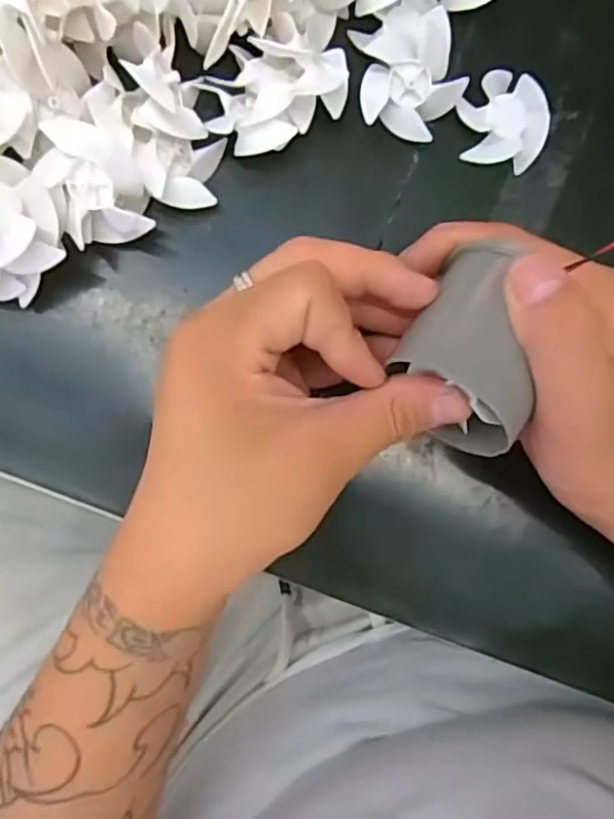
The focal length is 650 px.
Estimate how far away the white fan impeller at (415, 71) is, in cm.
27.4
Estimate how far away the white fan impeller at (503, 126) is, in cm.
28.2
